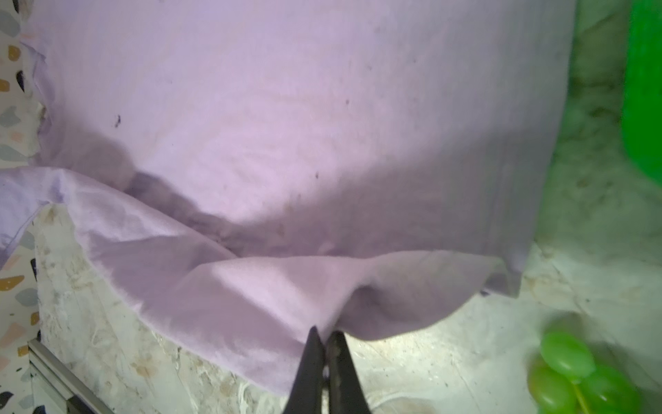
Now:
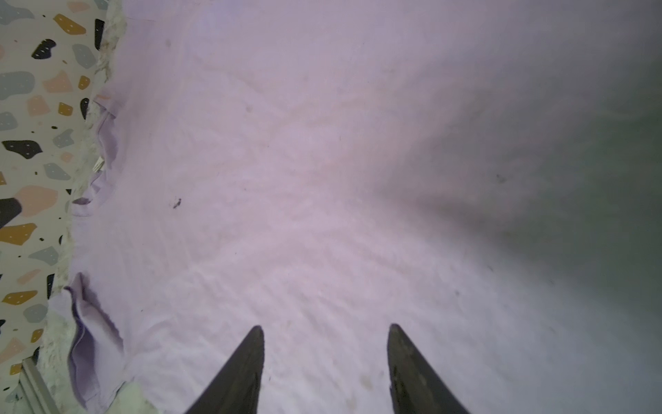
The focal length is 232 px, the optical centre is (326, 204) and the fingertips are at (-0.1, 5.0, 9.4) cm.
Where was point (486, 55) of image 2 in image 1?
out of view
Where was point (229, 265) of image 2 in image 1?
[168, 157]
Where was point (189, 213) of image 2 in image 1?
[130, 125]
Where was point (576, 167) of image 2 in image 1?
out of view
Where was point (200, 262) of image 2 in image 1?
[144, 163]
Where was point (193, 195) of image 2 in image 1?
[132, 109]
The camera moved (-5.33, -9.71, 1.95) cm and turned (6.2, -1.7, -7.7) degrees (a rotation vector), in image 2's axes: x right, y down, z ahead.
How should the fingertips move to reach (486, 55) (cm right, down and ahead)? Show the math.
In image 1: out of view, so can't triangulate
Depth by eye ≈ 14.8 cm
Right of the camera ≈ 10.2 cm
Down from the camera ≈ -8.9 cm
Offset = (right, down, depth) - fingertips = (10.2, -8.9, 14.8) - (-0.1, 5.0, 9.4) = (10.3, -13.9, 5.4) cm
Would closing now pinch that exact spot? no
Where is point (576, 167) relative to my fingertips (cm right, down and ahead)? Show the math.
In image 1: out of view, so can't triangulate
Depth by eye ≈ 12.4 cm
Right of the camera = (x - centre x) × depth / focal length = (576 - 326) × 12.4 / 232 = 13.4 cm
Down from the camera = (y - centre y) × depth / focal length = (167 - 204) × 12.4 / 232 = -2.0 cm
Offset = (right, down, depth) - fingertips = (13.4, -2.0, 12.4) - (-0.1, 5.0, 9.4) = (13.5, -7.0, 3.0) cm
Would closing now pinch that exact spot? no
